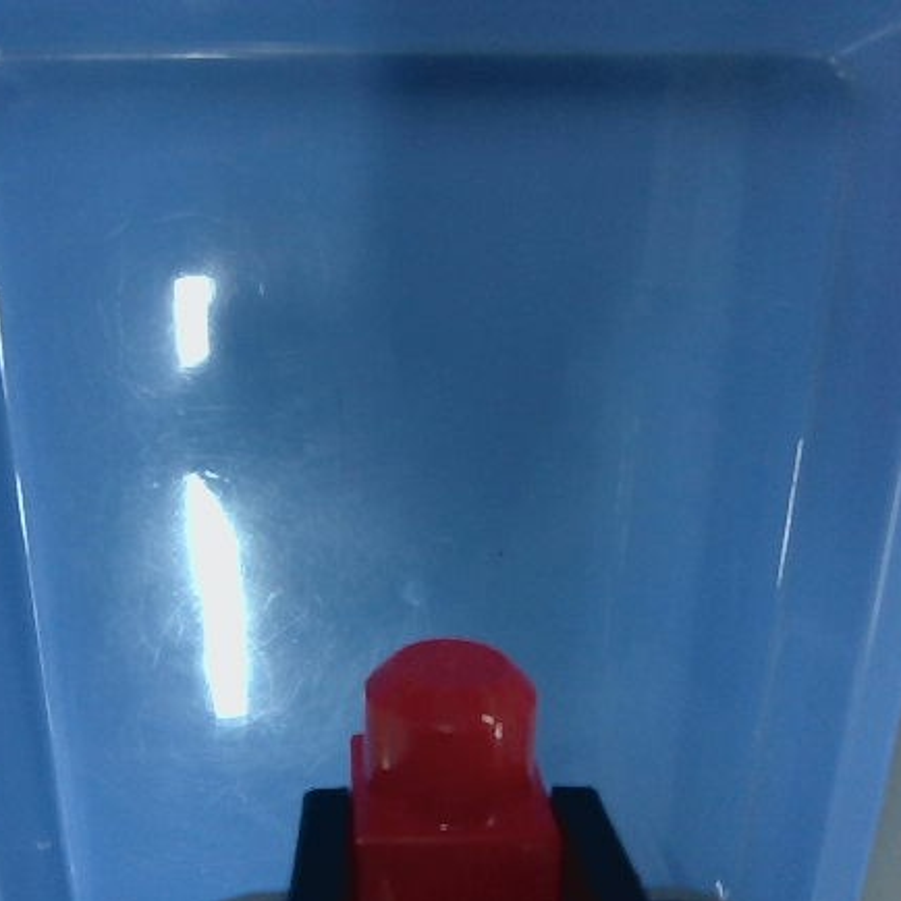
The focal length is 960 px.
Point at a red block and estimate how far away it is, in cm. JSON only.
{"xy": [449, 804], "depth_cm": 14.1}
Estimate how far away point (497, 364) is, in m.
0.255
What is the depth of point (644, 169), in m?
0.241
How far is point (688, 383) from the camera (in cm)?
26.0
